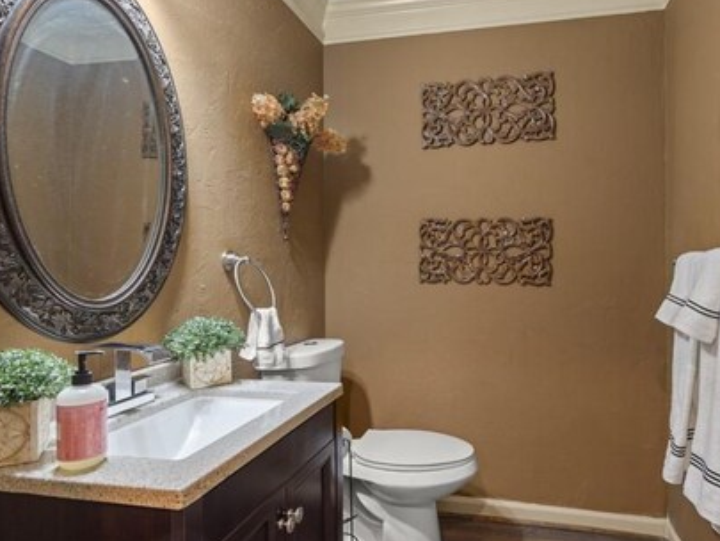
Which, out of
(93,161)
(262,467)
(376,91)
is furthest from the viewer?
(376,91)

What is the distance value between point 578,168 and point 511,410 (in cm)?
117

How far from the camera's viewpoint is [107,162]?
4.47 feet

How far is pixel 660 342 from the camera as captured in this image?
1988mm

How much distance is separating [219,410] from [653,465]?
186 centimetres

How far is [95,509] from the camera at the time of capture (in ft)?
2.87

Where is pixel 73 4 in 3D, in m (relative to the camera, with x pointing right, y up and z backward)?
(-0.64, 0.61, -1.25)

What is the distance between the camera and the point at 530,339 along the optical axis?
7.20 feet

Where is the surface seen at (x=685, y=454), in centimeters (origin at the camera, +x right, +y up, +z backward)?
(101, -57, -137)

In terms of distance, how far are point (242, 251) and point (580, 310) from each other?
1.47m

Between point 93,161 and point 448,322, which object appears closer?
point 93,161

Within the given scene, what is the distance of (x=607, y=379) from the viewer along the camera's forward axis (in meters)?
2.07

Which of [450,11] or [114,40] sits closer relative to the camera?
[114,40]

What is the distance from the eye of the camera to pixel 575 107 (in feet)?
6.96

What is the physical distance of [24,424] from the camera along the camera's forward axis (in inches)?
38.0

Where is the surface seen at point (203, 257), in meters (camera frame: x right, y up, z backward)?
(-0.49, 0.04, -1.68)

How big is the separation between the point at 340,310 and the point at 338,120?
0.96 metres

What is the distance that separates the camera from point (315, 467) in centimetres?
131

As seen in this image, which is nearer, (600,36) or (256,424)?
(256,424)

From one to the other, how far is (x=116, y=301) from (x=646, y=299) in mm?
1997

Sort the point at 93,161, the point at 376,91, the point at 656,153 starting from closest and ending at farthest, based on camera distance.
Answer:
the point at 93,161, the point at 656,153, the point at 376,91

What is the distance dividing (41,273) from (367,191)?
1.56m

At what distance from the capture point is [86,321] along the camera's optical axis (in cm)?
125
